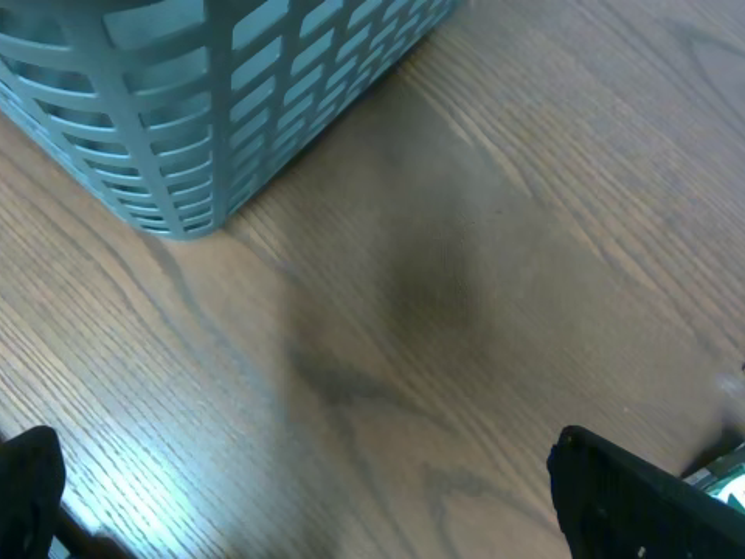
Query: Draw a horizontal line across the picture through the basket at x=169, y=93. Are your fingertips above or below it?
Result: below
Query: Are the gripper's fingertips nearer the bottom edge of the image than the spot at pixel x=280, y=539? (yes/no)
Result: no
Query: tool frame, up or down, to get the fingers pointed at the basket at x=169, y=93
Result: up
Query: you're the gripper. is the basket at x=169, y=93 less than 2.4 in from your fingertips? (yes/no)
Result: no
